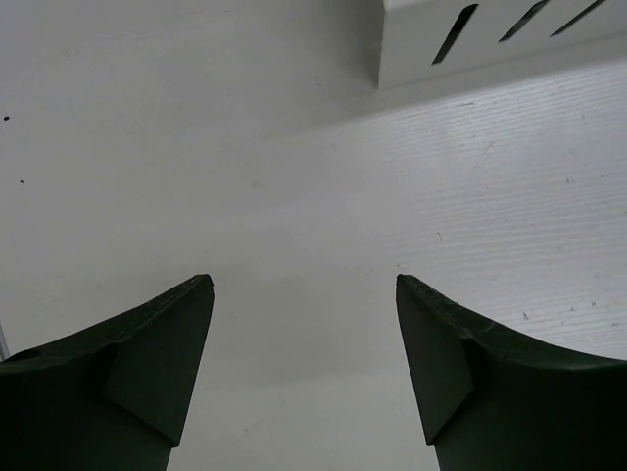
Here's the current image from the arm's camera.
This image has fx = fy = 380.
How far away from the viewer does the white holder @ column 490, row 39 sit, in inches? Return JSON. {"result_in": 7.3}
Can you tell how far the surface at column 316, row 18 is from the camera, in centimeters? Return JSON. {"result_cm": 25.2}
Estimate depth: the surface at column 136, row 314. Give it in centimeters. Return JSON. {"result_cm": 10.2}
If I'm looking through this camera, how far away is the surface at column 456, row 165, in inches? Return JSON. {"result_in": 10.0}
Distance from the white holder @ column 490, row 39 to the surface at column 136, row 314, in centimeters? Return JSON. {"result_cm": 19.6}
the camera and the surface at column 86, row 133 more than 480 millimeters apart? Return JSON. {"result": false}
